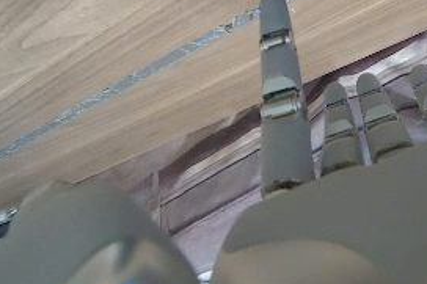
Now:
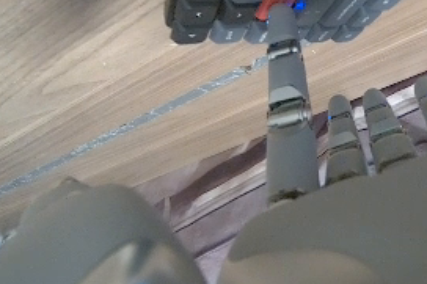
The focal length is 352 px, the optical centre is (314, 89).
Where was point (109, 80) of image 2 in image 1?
[89, 35]
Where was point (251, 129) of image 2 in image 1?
[237, 99]
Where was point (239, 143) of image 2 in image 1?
[225, 116]
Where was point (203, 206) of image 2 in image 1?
[191, 178]
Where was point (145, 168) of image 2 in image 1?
[132, 141]
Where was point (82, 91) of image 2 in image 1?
[62, 47]
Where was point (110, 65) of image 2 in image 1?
[89, 16]
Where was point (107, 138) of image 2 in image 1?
[91, 104]
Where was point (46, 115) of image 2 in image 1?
[27, 73]
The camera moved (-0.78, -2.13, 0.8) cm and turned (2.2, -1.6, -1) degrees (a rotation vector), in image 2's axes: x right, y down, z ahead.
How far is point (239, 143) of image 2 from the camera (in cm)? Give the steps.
Same point in image 1: (225, 116)
Lens distortion: small, but non-square pixels can throw off triangulation
Estimated depth ~ 58.7 cm
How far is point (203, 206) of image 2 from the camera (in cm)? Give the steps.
Same point in image 1: (191, 178)
Lens distortion: small, but non-square pixels can throw off triangulation
Estimated depth ~ 57.3 cm
